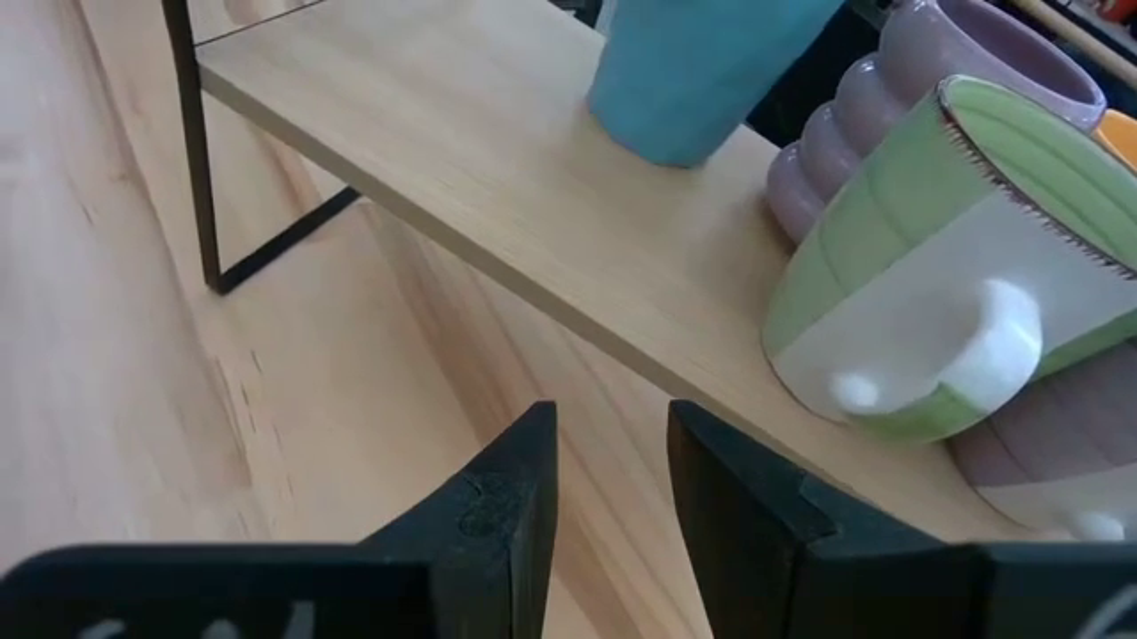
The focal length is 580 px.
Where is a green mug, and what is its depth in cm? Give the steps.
Location: (956, 286)
Opposite edges: (846, 186), (1063, 367)
Apparent size = √((1063 - 846)² + (367 - 186)²) = 283 px
Actual size ≈ 8.0 cm
Distance = focal length · actual size / apparent size = 580 · 8.0 / 283 = 16.4 cm
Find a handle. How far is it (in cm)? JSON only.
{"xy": [992, 366], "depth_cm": 13.4}
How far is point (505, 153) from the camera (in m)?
0.249
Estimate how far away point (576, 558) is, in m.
0.308
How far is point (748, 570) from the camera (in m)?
0.071
